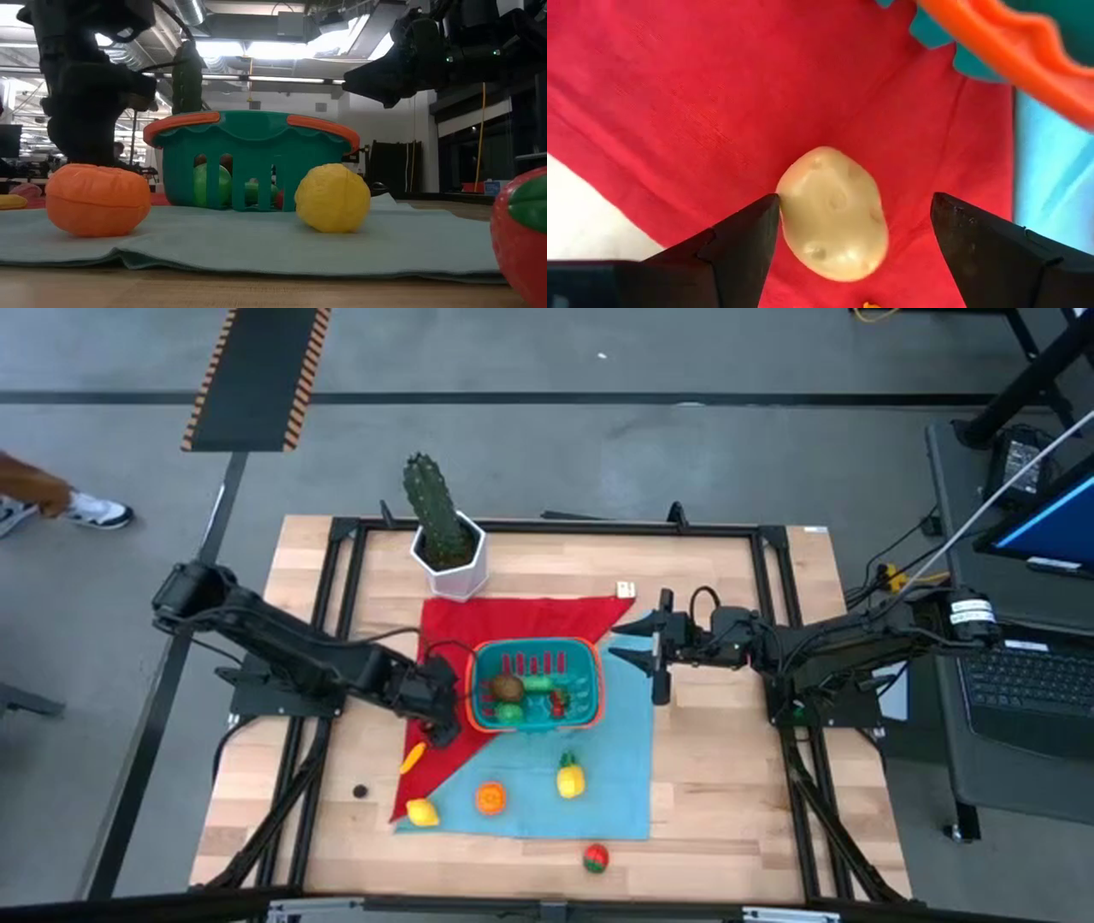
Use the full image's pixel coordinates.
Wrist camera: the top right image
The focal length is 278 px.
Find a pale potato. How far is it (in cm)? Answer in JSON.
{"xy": [833, 213], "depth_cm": 10.5}
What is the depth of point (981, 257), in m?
0.07
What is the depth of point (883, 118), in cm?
13.3
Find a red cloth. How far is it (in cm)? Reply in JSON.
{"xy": [675, 101], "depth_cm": 11.7}
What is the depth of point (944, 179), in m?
0.14
